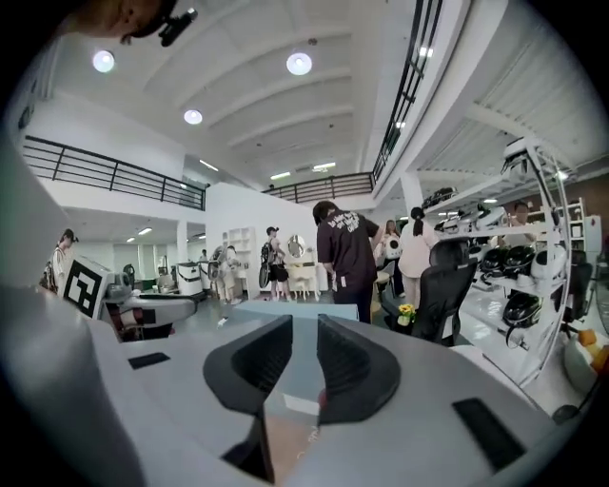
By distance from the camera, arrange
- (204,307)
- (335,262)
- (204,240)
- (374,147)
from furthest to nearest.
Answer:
(204,240), (374,147), (204,307), (335,262)

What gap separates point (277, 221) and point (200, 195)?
132.85 inches

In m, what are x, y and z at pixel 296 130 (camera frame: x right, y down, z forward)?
(-0.382, -4.807, 5.130)

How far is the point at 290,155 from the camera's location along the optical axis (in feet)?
21.98

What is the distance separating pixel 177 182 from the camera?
3528mm

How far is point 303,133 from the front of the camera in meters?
5.33

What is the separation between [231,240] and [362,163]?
6.69m

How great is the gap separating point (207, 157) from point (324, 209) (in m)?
6.21

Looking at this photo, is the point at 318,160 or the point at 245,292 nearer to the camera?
the point at 245,292

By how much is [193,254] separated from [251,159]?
581.6cm

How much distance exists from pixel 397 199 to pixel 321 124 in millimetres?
4250

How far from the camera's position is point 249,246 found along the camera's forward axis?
371.0 cm

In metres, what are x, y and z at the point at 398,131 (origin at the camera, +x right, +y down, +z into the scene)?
(2.064, -2.511, 2.370)

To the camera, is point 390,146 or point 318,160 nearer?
point 390,146

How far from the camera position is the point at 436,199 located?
61.98 inches

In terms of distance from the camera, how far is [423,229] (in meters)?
1.48

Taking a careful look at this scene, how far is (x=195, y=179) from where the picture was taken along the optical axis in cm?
576.9

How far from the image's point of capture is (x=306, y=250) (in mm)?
3474

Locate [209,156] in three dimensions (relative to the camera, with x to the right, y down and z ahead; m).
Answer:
(-3.917, -3.609, 4.697)

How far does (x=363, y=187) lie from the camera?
4850 millimetres

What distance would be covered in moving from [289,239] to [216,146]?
215.50 inches

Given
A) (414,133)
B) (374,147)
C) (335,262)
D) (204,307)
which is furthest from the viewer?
(374,147)

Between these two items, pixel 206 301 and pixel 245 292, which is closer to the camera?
pixel 206 301
